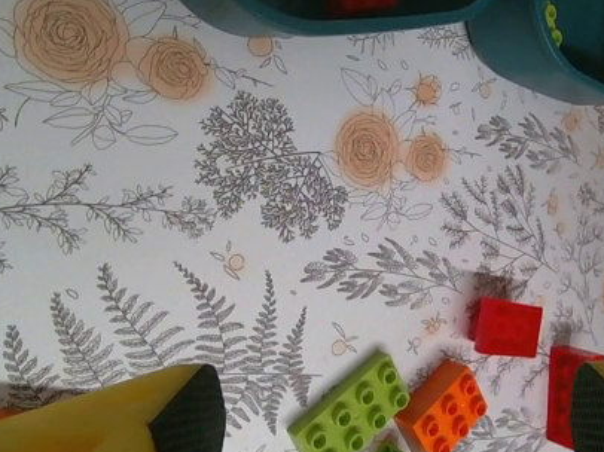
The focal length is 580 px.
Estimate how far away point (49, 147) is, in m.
0.221
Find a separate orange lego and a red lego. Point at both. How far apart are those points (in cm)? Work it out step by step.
Separate orange lego: pixel (442, 411), depth ~ 31.5 cm
Red lego: pixel (557, 423), depth ~ 39.4 cm
Difference in the image plane ~ 9.5 cm
Depth difference = 39.4 - 31.5 = 7.9 cm
Distance = sqrt(difference in the image plane**2 + depth difference**2) = sqrt(9.5**2 + 7.9**2) = 12.4 cm
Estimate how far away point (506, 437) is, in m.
0.374
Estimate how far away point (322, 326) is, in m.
0.293
